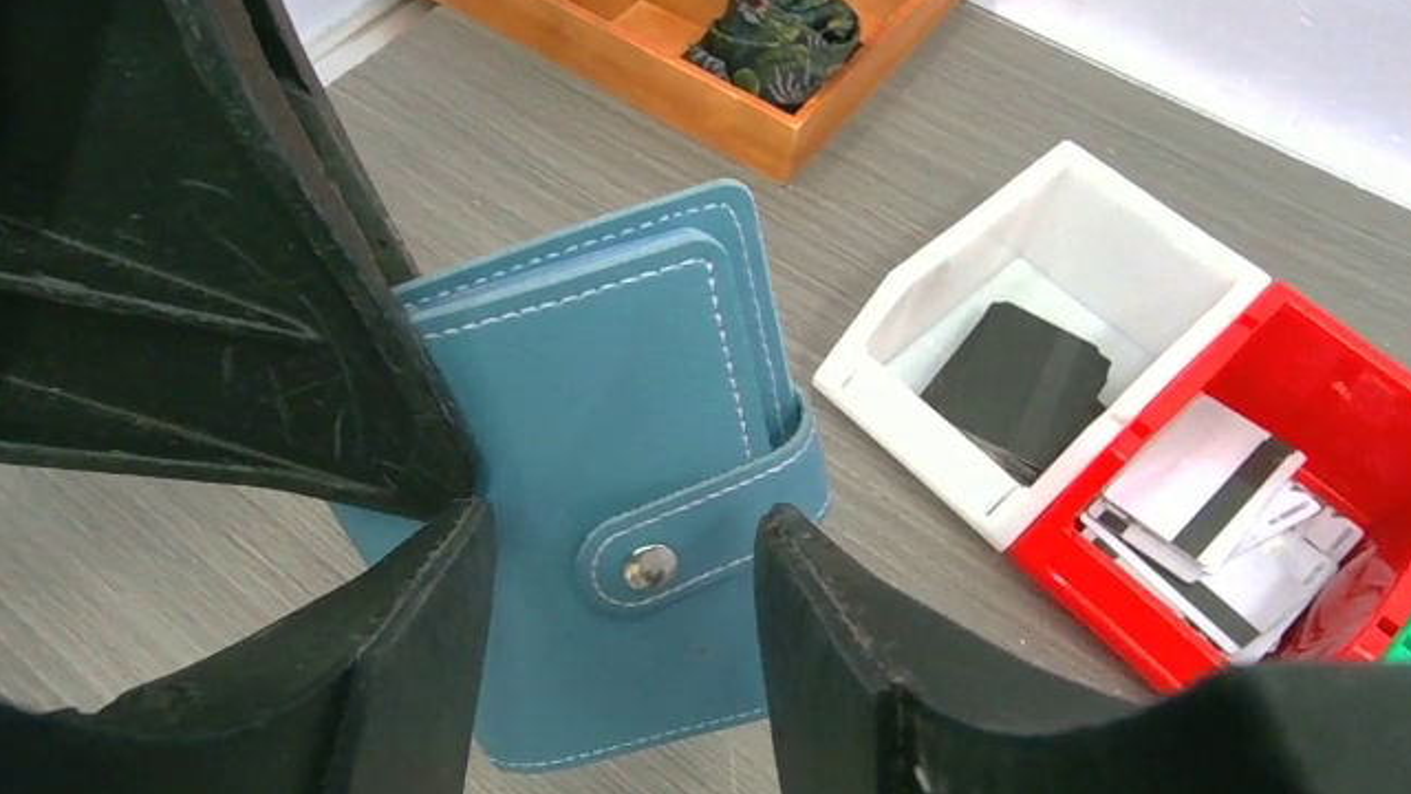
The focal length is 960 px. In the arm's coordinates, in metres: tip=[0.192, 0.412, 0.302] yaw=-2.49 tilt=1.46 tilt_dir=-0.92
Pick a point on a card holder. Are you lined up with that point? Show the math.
Card holder: at (605, 342)
Spot straight below the gripper: (617, 551)
Error right in the image ≈ -0.001 m
Error up in the image ≈ 0.021 m
Image right, in the arm's axes = (cos(yaw), sin(yaw)) = (cos(-2.49), sin(-2.49)) = (-0.795, -0.606)
Image up, in the arm's axes = (-sin(yaw), cos(yaw)) = (0.606, -0.795)
Move = error right × image right + error up × image up = -0.001 × (-0.795, -0.606) + 0.021 × (0.606, -0.795) = (0.014, -0.016) m
New position = tip + move = (0.192, 0.412) + (0.014, -0.016) = (0.206, 0.396) m
Length of the move = √(0.014² + (-0.016)²) = 0.021 m
Lined up (within 0.02 m)? 0.021 ≥ 0.02, so no
